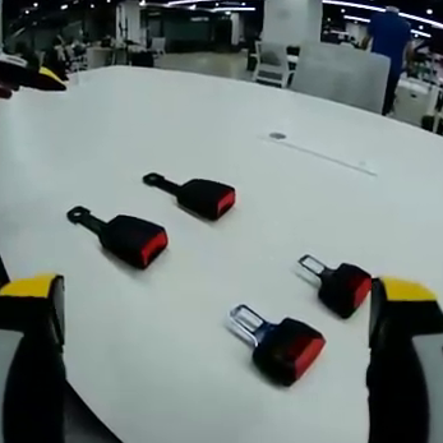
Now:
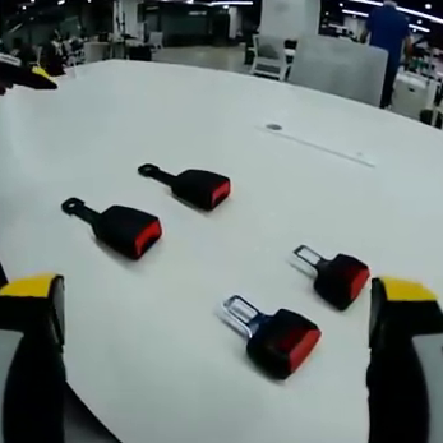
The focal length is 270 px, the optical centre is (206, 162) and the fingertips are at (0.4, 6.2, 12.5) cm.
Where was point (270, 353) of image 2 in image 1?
[275, 361]
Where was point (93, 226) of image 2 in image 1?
[100, 236]
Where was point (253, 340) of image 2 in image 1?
[259, 348]
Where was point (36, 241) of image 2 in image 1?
[42, 250]
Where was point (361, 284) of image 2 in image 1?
[365, 292]
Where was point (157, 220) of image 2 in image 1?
[163, 230]
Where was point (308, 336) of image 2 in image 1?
[313, 344]
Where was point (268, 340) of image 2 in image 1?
[275, 348]
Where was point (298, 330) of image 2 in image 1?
[303, 338]
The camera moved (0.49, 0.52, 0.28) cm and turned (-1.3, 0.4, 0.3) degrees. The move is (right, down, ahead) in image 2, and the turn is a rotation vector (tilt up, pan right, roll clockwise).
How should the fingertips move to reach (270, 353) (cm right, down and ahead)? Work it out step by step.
In image 1: (275, 361)
Lens distortion: too large to triangulate
Depth by eye ~ 15.9 cm
Right of the camera ~ 4.7 cm
Down from the camera ~ 14.2 cm
From the fingertips = (right, down, depth) - fingertips = (4.7, 14.2, 15.9) - (0.4, 6.2, 12.5) = (4.3, 8.0, 3.4) cm
Is that point where the fingertips would close? no
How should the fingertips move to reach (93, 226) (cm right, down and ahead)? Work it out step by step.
In image 1: (100, 236)
Lens distortion: too large to triangulate
Depth by eye ~ 28.8 cm
Right of the camera ~ -13.1 cm
Down from the camera ~ 7.4 cm
From the fingertips = (right, down, depth) - fingertips = (-13.1, 7.4, 28.8) - (0.4, 6.2, 12.5) = (-13.5, 1.2, 16.3) cm
Is that point where the fingertips would close? no
